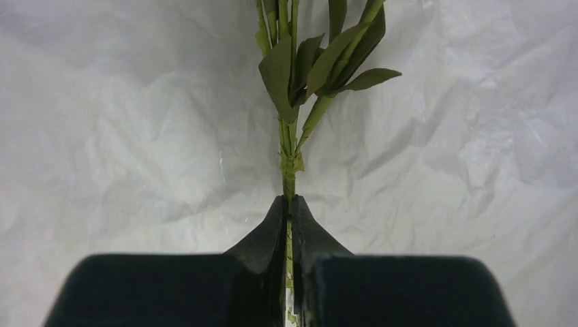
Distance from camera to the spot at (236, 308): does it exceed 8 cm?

no

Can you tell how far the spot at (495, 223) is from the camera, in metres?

approximately 0.164 m

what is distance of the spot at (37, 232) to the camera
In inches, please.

approximately 7.3 in

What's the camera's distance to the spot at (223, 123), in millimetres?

approximately 146 mm

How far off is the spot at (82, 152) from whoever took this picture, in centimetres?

approximately 15.8 cm

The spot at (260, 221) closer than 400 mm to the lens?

yes

